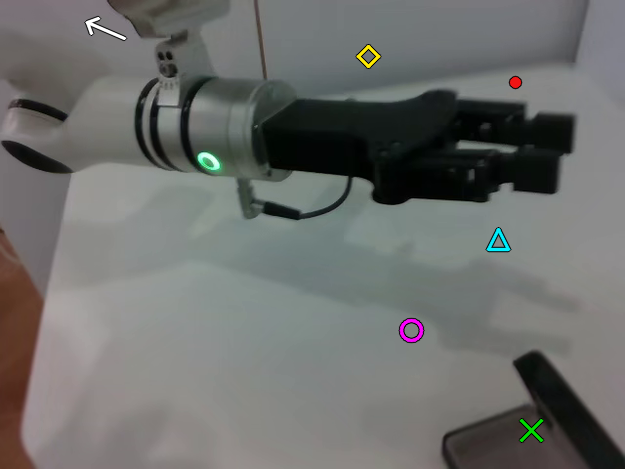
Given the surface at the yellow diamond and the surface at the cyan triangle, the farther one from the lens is the surface at the yellow diamond.
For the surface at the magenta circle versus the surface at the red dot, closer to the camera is the surface at the magenta circle.
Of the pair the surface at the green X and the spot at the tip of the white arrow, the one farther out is the spot at the tip of the white arrow.
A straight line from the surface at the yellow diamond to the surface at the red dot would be 17.6 cm long.
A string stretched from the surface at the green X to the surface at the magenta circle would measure 10.7 cm.
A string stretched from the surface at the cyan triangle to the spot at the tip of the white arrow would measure 48.3 cm.
